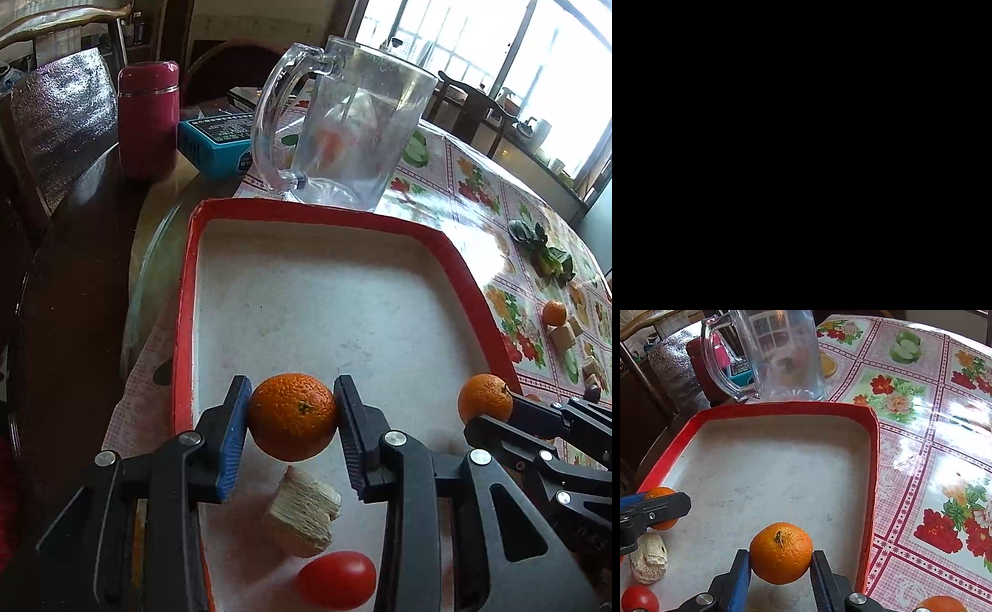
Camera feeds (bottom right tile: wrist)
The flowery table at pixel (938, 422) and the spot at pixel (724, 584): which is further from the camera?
flowery table at pixel (938, 422)
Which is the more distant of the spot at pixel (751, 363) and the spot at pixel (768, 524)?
spot at pixel (751, 363)
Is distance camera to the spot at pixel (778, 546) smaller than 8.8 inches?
Yes.
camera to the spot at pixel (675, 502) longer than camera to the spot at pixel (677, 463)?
No.
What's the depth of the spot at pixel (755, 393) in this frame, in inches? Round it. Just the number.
10
